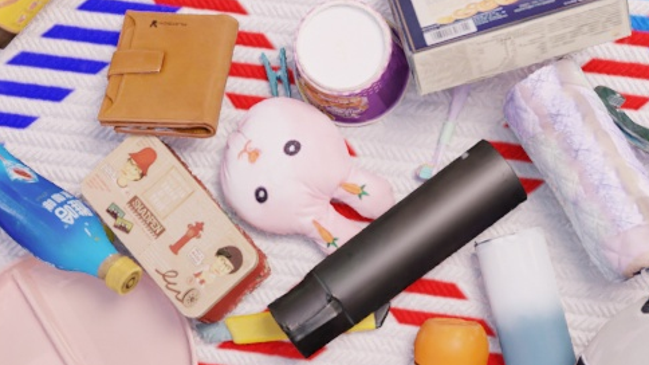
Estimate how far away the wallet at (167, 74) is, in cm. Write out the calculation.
Opposite edges: (107, 73), (229, 73)
Real size parallel to the image plane ≈ 11.0 cm
Size in the image = 229 − 107 = 122 px
Focal length ≈ 1230 px
Distance from the camera = focal length × real size / size in the image = 1230 × 11.0 / 122 = 110.9 cm
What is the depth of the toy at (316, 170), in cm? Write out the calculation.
Opposite edges: (240, 119), (348, 240)
Real size parallel to the image plane ≈ 14.6 cm
Size in the image = √((348 − 240)² + (240 − 119)²) = 162 px
Distance from the camera = focal length × real size / size in the image = 1230 × 14.6 / 162 = 110.9 cm
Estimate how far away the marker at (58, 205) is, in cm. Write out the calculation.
Opposite edges: (4, 180), (116, 251)
Real size parallel to the image plane ≈ 12.3 cm
Size in the image = √((116 − 4)² + (251 − 180)²) = 133 px
Distance from the camera = focal length × real size / size in the image = 1230 × 12.3 / 133 = 113.8 cm
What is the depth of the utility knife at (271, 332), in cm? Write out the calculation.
Opposite edges: (196, 331), (386, 316)
Real size parallel to the image plane ≈ 17.3 cm
Size in the image = √((386 − 196)² + (331 − 316)²) = 191 px
Distance from the camera = focal length × real size / size in the image = 1230 × 17.3 / 191 = 111.4 cm
